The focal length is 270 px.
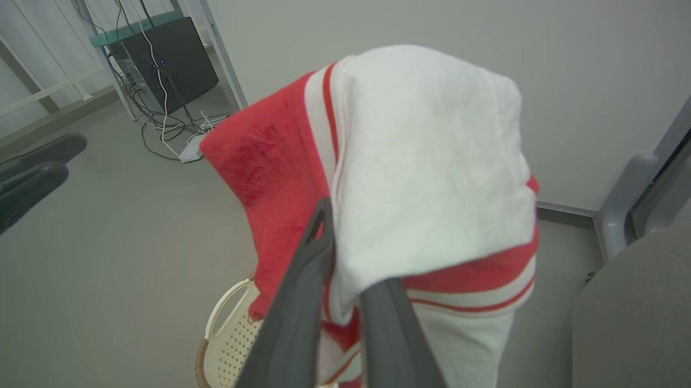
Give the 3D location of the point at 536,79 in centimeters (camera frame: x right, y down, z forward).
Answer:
(34.8, -20.5, 46.0)

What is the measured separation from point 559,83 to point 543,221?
1.226ft

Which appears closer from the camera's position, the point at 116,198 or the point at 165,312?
the point at 165,312

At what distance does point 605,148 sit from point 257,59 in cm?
81.2

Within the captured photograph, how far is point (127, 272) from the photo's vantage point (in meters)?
0.76

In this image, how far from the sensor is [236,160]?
0.13m

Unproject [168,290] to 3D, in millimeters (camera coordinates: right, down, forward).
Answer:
(-473, 264, 698)

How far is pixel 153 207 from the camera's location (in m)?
0.97

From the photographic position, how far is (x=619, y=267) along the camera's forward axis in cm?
32.4

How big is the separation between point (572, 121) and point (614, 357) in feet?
1.32

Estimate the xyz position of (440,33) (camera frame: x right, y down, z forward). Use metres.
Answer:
(0.179, -0.297, 0.479)

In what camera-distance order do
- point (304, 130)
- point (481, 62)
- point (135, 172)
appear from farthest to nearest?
point (135, 172) > point (481, 62) > point (304, 130)

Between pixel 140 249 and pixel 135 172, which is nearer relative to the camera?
pixel 140 249

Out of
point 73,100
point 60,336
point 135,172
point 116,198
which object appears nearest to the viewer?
point 60,336

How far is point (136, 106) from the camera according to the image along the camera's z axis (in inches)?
66.59

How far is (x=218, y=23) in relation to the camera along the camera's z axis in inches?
26.54

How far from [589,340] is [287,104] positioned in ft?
1.53

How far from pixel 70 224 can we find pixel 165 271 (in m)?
0.62

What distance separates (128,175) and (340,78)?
4.832 feet

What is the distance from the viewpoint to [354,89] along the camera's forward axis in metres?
0.09

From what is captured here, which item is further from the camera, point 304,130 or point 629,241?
point 629,241

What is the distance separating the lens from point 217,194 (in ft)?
3.17

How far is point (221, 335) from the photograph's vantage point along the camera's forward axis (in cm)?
45.7
